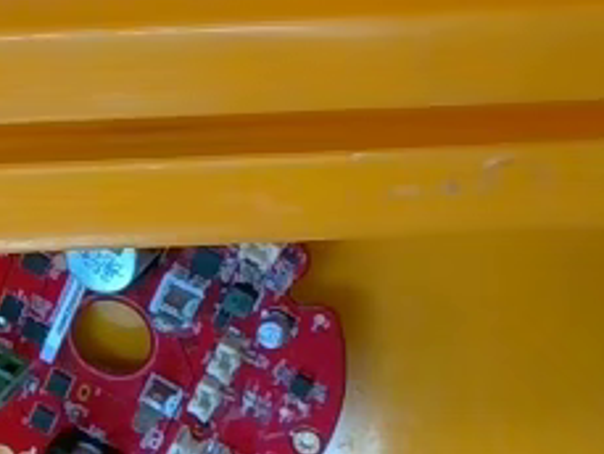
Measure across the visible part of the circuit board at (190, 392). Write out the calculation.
True span ≈ 8.0 cm
Edges: (9, 400), (344, 387)
Span in pixels = √((344 - 9)² + (400 - 387)²) = 335 px
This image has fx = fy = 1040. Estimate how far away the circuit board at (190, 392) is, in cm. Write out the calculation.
Distance from the camera = focal length · true span / span in pixels = 1040 · 8.0 / 335 = 24.8 cm
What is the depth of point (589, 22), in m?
0.155
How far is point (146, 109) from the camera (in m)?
0.158
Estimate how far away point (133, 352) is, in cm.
24.0
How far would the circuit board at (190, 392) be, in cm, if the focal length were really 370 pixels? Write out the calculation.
Distance from the camera = focal length · true span / span in pixels = 370 · 8.0 / 335 = 8.8 cm
